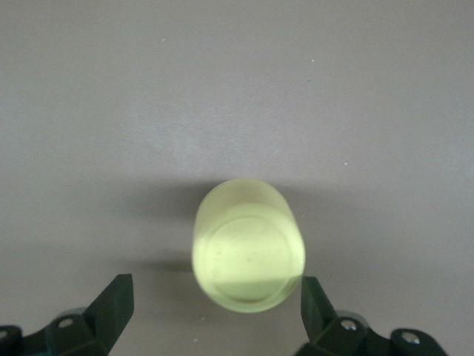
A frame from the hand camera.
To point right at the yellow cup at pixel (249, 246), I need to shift 0.02 meters right and 0.03 meters up.
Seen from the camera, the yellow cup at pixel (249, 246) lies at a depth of 0.14 meters.
